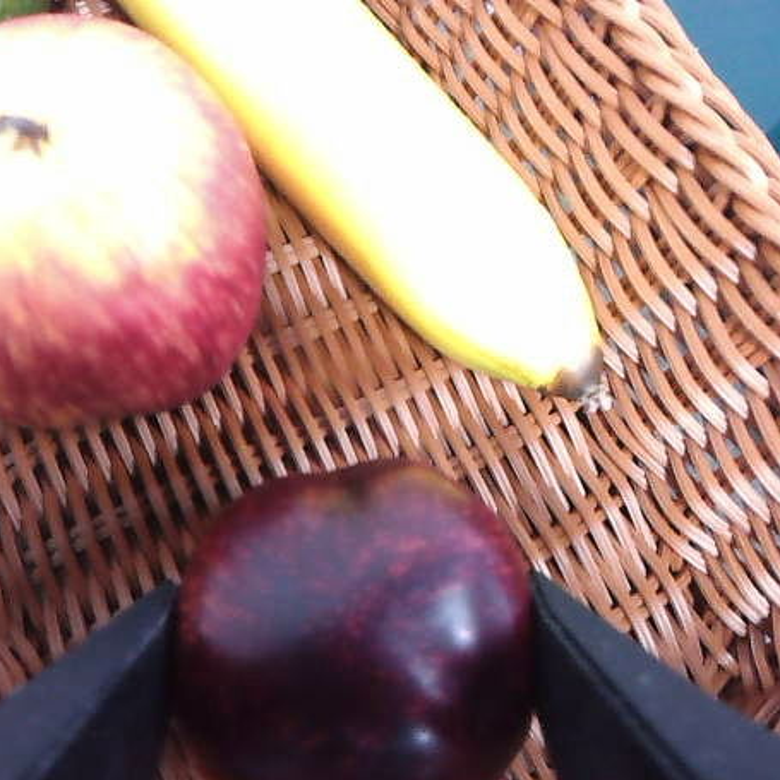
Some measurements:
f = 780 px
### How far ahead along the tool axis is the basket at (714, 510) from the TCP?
Approximately 3.9cm

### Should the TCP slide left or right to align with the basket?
Right

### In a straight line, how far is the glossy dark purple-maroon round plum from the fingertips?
Approximately 2.3cm

